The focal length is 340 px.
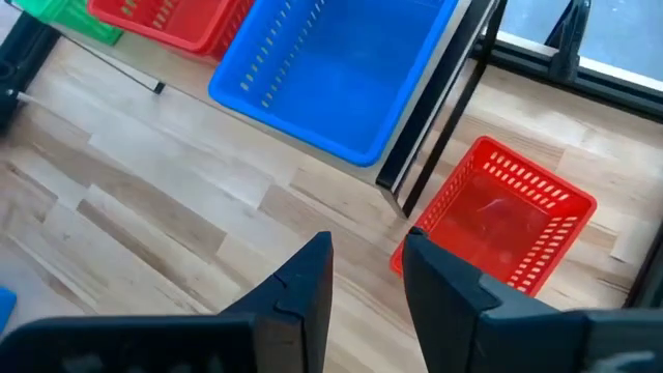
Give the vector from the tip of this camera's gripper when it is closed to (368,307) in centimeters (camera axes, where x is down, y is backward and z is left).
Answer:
(11.1, -25.5, -2.3)

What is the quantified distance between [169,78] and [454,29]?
0.24 m

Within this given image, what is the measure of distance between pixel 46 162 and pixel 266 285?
2.018 ft

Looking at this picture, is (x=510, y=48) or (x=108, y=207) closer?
(x=510, y=48)

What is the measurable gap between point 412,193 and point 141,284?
361mm

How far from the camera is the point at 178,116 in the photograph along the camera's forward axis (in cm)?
46.9

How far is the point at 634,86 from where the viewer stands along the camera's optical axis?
334 mm

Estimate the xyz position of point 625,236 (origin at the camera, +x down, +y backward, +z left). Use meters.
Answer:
(0.048, -0.326, -0.283)

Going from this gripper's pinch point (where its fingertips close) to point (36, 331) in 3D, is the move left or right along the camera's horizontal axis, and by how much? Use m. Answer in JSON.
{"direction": "left", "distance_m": 0.041}

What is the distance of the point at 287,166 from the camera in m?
0.42

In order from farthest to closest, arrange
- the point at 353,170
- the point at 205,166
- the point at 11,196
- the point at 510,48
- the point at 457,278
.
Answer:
the point at 11,196 → the point at 205,166 → the point at 510,48 → the point at 353,170 → the point at 457,278

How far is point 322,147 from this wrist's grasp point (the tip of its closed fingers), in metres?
0.09

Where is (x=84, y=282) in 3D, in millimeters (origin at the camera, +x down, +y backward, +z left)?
(127, -447, 341)

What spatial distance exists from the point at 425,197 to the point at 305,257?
1.019 feet

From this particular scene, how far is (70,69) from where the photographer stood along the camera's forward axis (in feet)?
1.75

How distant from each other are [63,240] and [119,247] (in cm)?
9.7

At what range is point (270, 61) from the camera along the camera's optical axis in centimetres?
23.7

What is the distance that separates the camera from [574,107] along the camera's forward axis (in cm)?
35.8

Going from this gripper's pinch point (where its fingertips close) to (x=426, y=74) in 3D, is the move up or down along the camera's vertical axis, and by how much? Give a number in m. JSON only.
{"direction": "up", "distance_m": 0.091}

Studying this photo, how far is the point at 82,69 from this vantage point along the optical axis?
52.7 cm

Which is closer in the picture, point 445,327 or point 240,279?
point 445,327

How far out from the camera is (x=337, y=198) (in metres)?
0.40

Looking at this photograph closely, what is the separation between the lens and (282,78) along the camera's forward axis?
252 mm

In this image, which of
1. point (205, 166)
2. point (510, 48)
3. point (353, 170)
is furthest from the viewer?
point (205, 166)

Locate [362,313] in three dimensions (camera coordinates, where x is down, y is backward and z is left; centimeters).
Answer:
(13.7, -36.5, -2.7)

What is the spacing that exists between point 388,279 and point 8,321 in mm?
527

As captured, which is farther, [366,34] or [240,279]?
[240,279]
